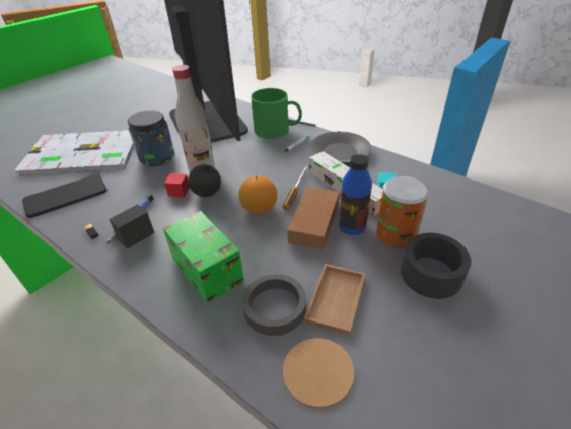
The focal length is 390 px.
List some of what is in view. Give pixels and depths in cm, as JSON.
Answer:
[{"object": "mug", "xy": [272, 114], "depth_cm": 94.7}, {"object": "cube", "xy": [176, 185], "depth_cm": 79.7}, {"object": "can", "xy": [401, 211], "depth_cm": 62.5}, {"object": "bottle", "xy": [355, 197], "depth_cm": 65.6}]

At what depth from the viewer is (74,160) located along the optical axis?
0.92m

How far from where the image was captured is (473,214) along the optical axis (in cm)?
74.5

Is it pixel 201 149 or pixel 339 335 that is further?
pixel 201 149

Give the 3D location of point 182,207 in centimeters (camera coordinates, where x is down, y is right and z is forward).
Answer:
(-1.4, -20.8, 79.3)

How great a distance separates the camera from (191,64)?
3.057 feet

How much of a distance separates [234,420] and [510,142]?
225.9 centimetres

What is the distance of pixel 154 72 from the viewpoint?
1.35m

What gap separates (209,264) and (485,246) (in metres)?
0.48

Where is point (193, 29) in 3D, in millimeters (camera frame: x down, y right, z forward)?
(-406, -203, 869)

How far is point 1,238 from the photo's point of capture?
4.755ft

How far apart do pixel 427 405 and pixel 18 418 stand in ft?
4.38

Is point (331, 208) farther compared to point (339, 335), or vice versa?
point (331, 208)

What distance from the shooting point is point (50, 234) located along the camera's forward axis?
744 millimetres

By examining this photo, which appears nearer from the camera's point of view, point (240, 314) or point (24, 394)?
point (240, 314)

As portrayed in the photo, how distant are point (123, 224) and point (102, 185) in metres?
0.21

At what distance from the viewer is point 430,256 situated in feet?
2.17

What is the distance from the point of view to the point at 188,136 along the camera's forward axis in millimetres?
803
